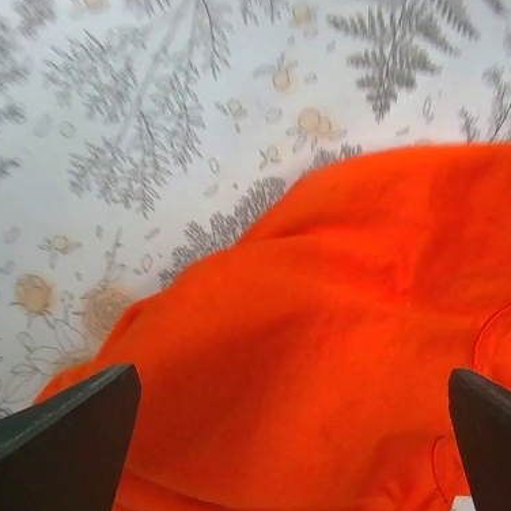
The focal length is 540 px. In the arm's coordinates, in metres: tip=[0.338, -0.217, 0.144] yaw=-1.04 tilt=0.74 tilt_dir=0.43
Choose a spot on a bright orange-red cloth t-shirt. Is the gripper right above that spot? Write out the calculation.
Bright orange-red cloth t-shirt: pixel (294, 476)
Going straight down, the gripper lands at: (276, 328)
Error right in the image ≈ 0.008 m
Error up in the image ≈ -0.068 m
Image right, in the arm's axes = (cos(yaw), sin(yaw)) = (cos(-1.04), sin(-1.04)) = (0.506, -0.862)
Image up, in the arm's axes = (-sin(yaw), cos(yaw)) = (0.862, 0.506)
Move = error right × image right + error up × image up = 0.008 × (0.506, -0.862) + (-0.068) × (0.862, 0.506) = (-0.055, -0.041) m
Goal = tip + move = (0.338, -0.217) + (-0.055, -0.041) = (0.283, -0.258) m
Distance to move = √((-0.055)² + (-0.041)²) = 0.069 m
Lined up (within 0.02 m)? 0.069 ≥ 0.02, so no
